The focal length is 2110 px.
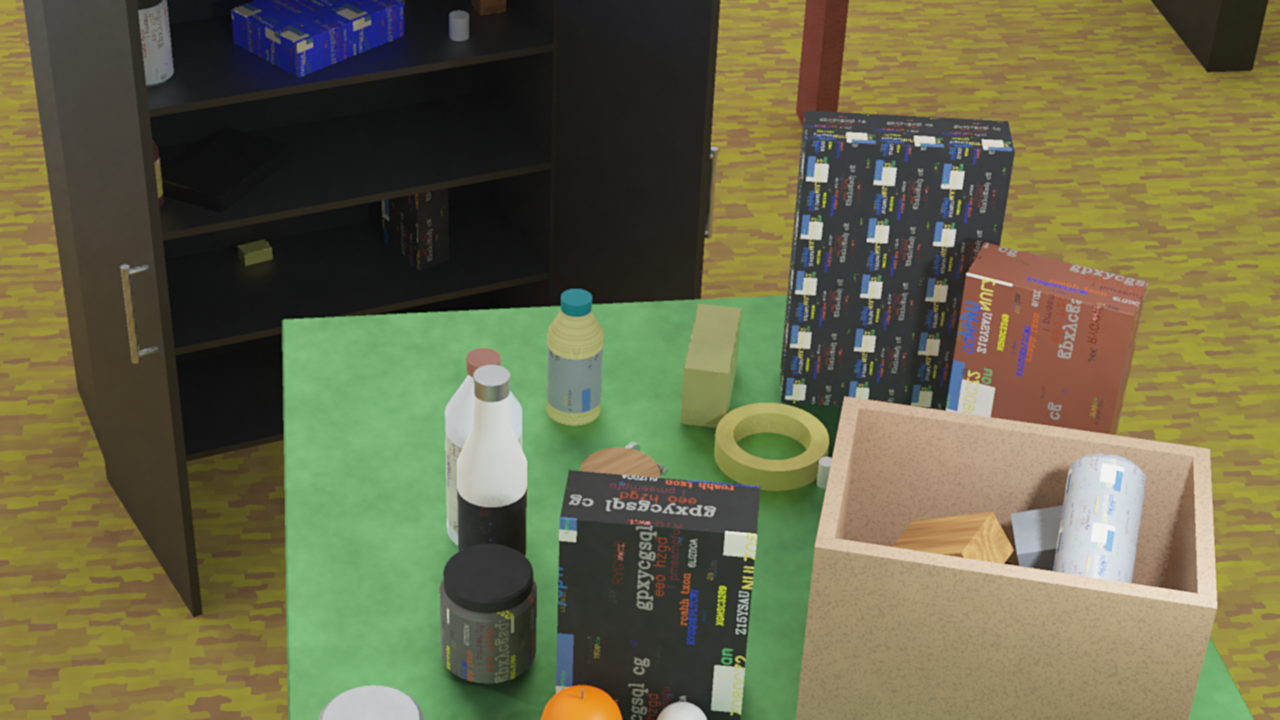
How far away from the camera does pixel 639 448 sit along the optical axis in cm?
204.1

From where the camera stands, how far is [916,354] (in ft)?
6.86

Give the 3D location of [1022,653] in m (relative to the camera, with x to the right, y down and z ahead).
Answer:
(0.294, 0.226, 1.623)

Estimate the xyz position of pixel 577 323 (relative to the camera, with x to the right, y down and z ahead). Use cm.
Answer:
(-6.0, -3.5, 202.9)

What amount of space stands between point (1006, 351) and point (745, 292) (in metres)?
1.87

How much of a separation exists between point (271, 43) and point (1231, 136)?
7.112 feet

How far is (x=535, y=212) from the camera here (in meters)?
3.43

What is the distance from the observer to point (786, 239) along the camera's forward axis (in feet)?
12.97

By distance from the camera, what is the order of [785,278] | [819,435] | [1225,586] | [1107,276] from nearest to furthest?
[1107,276]
[819,435]
[1225,586]
[785,278]

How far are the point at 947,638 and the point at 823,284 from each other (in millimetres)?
511

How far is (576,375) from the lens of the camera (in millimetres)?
2051

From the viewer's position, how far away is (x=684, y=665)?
1.71 meters

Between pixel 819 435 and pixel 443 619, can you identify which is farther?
pixel 819 435

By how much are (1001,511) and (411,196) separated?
1.74 meters

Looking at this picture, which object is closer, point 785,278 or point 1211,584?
point 1211,584

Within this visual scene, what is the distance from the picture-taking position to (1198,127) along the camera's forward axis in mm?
4379

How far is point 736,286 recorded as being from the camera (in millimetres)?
3813
